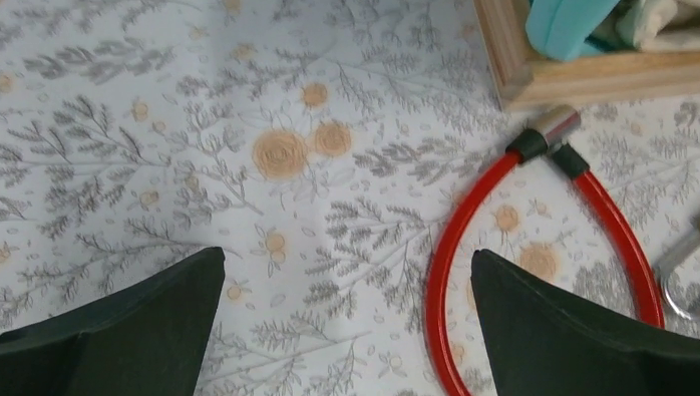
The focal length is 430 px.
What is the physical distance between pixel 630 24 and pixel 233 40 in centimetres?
30.0

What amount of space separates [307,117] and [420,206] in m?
0.108

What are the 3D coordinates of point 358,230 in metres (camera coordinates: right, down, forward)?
(0.006, 0.023, 0.307)

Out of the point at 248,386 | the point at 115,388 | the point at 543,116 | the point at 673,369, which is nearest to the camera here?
the point at 673,369

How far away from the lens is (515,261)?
311 mm

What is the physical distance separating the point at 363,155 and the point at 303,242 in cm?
7.9

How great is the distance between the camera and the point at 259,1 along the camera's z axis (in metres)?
0.354

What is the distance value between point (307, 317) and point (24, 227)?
0.197 m

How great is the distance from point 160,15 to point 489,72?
0.269 metres

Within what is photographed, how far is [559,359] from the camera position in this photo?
0.086m

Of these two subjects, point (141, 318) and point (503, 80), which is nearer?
point (141, 318)

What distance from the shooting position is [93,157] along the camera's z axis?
303 mm

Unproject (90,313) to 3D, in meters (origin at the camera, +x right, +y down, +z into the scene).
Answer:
(-0.054, 0.024, 0.090)

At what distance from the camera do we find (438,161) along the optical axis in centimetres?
32.8

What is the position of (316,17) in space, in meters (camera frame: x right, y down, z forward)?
(-0.028, -0.148, 0.355)

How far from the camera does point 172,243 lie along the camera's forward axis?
29.2cm

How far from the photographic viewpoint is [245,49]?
1.114 feet

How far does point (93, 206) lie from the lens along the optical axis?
29.4 centimetres

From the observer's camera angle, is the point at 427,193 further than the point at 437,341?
Yes

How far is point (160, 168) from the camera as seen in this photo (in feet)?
1.002

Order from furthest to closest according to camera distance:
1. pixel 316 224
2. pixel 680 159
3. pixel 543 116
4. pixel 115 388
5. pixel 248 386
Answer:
pixel 680 159, pixel 543 116, pixel 316 224, pixel 248 386, pixel 115 388

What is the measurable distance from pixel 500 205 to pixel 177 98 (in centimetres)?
25.5

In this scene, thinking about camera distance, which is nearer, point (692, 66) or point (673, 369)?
point (673, 369)
